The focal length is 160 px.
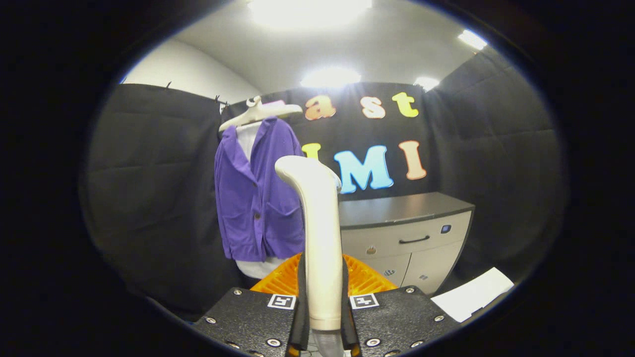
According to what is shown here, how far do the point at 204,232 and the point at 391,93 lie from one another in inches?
70.63

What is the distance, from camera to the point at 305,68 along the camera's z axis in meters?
2.115

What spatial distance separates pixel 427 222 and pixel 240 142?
740mm

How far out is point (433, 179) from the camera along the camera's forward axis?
0.920m

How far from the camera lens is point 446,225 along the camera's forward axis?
42.1 centimetres

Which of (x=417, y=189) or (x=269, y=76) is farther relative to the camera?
(x=269, y=76)

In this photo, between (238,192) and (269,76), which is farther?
(269,76)

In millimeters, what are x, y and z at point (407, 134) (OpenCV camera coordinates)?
(584, -400, 959)

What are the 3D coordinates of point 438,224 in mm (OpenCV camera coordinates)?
(390, 154, 429)

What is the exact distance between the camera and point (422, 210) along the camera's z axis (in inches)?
19.65

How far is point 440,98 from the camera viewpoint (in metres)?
0.770

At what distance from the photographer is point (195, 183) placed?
2.857 ft

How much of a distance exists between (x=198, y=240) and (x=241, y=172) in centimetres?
78.7

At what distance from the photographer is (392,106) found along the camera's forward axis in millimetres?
986

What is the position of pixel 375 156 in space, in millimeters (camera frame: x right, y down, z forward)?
(333, -201, 966)

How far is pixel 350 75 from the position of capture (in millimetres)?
2353

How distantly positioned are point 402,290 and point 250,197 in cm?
52.9

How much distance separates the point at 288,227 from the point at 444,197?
2.236ft

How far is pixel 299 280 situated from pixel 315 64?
3.102 m

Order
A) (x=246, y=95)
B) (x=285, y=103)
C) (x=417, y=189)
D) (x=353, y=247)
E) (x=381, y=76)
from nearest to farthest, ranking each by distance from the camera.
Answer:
(x=353, y=247)
(x=417, y=189)
(x=285, y=103)
(x=246, y=95)
(x=381, y=76)

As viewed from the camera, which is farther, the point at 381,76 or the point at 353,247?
the point at 381,76

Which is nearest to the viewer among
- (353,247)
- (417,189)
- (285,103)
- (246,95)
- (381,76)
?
(353,247)

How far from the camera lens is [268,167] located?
496mm
